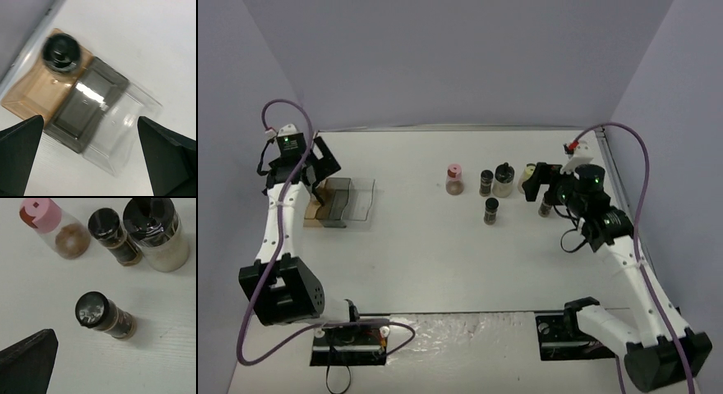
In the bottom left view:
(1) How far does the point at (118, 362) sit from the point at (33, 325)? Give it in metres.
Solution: ~0.16 m.
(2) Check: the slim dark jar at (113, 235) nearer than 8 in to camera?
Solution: No.
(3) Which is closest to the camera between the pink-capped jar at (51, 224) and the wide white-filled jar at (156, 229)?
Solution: The wide white-filled jar.
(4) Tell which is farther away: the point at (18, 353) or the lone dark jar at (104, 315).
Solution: The lone dark jar at (104, 315).
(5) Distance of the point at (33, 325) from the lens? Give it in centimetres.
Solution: ~48 cm.
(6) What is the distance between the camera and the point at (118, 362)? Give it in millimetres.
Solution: ~407 mm.
